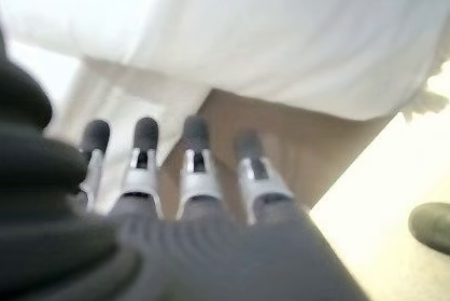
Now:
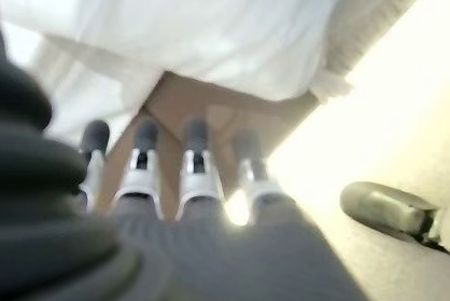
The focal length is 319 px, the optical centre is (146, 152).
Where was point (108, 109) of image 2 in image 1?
hidden
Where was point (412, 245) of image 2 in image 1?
out of view
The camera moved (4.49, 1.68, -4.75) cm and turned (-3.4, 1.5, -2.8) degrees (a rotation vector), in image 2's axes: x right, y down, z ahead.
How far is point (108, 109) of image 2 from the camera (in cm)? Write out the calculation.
In image 1: hidden, so can't triangulate
Depth ~ 42.1 cm
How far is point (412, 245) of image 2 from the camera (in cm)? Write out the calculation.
In image 1: out of view, so can't triangulate
Depth ~ 47.0 cm
